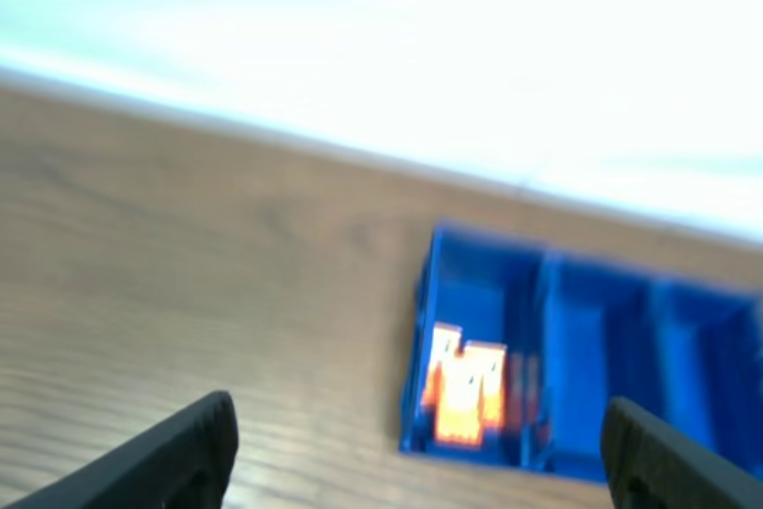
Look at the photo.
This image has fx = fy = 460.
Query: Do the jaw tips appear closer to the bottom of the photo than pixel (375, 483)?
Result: no
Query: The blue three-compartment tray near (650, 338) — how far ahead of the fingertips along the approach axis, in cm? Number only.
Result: 23.9
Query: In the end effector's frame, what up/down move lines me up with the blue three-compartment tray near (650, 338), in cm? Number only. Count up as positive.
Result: -14.9
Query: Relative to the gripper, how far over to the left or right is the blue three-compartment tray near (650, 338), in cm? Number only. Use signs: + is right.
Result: 17.8
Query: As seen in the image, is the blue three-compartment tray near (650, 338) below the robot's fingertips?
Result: no
